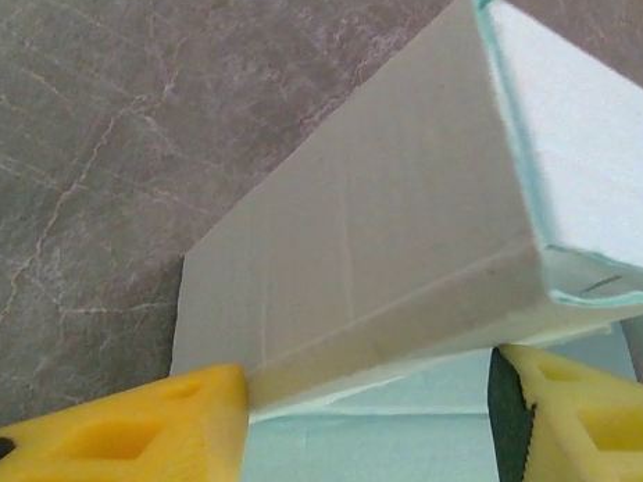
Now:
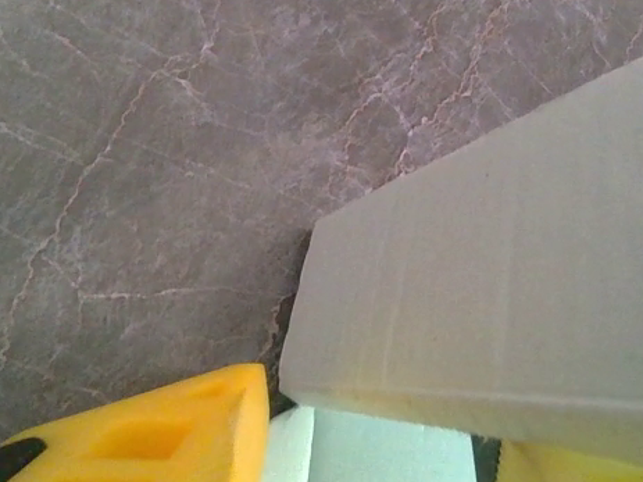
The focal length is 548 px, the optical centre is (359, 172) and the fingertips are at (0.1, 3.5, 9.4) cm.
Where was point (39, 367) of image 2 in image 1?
[25, 378]
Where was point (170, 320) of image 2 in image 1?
[144, 331]
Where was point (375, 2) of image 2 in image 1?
[311, 54]
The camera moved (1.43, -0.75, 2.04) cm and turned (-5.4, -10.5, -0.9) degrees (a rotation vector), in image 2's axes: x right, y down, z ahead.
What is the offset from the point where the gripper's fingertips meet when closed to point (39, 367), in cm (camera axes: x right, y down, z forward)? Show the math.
In image 1: (25, 378)
Lens distortion: small
Without the rotation = (25, 378) rotated by (5.4, 10.5, 0.9) degrees = (155, 302)
Parallax in x = 155 - 39 = 116 px
Pixels from centre = 155 - 359 = -204 px
Depth = (focal length × move right - pixels from centre × move ahead) / parallax = (548 × 1.43 - (-204) × 2.04) / 116 = (783.64 - (-416.16)) / 116 = 1199.8 / 116 = 10.3 cm
Right of the camera = (x - centre x) × depth / focal length = (39 - 359) × 10.3 / 548 = -6.0 cm
Down from the camera = (y - centre y) × depth / focal length = (367 - 172) × 10.3 / 548 = 3.7 cm
Offset = (right, down, depth) - fingertips = (-6.0, 3.7, 10.3) - (0.1, 3.5, 9.4) = (-6.1, 0.2, 0.9) cm
Is that point where the fingertips would close? no
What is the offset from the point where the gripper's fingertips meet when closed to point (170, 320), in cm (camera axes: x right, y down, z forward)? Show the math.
In image 1: (144, 331)
Lens distortion: small
Without the rotation = (144, 331) rotated by (5.4, 10.5, 0.9) degrees = (255, 267)
Parallax in x = 255 - 170 = 85 px
Pixels from centre = 255 - 359 = -104 px
Depth = (focal length × move right - pixels from centre × move ahead) / parallax = (548 × 1.43 - (-104) × 2.04) / 85 = (783.64 - (-212.16)) / 85 = 995.8 / 85 = 11.7 cm
Right of the camera = (x - centre x) × depth / focal length = (170 - 359) × 11.7 / 548 = -4.0 cm
Down from the camera = (y - centre y) × depth / focal length = (320 - 172) × 11.7 / 548 = 3.2 cm
Offset = (right, down, depth) - fingertips = (-4.0, 3.2, 11.7) - (0.1, 3.5, 9.4) = (-4.1, -0.3, 2.3) cm
Is that point where the fingertips would close? no
